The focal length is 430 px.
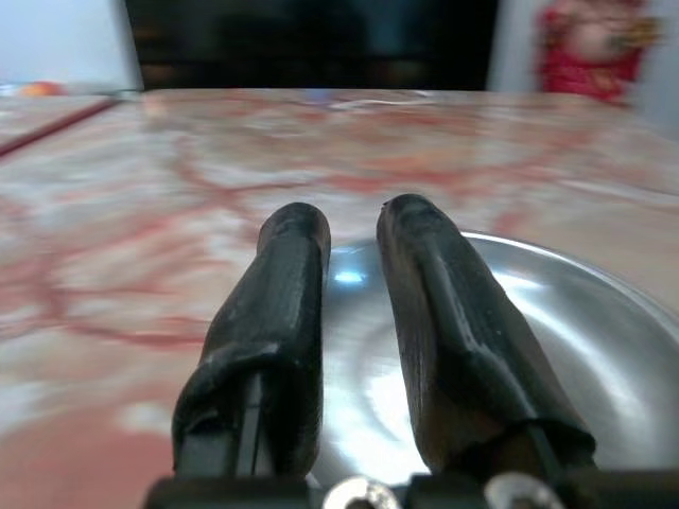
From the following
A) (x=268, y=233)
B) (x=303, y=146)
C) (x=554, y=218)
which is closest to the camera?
(x=268, y=233)

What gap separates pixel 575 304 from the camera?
0.728ft

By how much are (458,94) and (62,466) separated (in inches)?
34.14

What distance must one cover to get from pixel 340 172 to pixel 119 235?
21.9 centimetres

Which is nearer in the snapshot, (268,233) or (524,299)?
(268,233)

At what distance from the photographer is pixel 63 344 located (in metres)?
0.227

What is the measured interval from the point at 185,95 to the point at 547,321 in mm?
850

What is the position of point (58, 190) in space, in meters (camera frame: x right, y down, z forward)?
(-0.268, -0.056, 0.411)

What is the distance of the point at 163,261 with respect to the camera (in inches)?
11.82

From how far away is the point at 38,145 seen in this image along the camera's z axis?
555 millimetres

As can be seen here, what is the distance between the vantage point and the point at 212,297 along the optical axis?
264 millimetres

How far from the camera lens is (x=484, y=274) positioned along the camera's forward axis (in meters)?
0.071

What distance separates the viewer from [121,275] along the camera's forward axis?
0.931ft

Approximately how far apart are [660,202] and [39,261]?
51.0 cm

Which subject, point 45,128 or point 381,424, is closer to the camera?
point 381,424

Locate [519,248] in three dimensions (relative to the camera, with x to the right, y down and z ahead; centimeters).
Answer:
(10.3, 0.0, 24.7)

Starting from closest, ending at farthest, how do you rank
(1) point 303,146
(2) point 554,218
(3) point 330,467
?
(3) point 330,467 → (2) point 554,218 → (1) point 303,146

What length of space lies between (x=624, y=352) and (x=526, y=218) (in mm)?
178

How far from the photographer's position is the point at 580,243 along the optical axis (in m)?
0.323

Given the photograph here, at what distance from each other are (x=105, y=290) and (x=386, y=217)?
23.5cm

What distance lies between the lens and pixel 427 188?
412mm

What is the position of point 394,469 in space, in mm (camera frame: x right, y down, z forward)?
(21, 83, 162)

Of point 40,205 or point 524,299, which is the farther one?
point 40,205
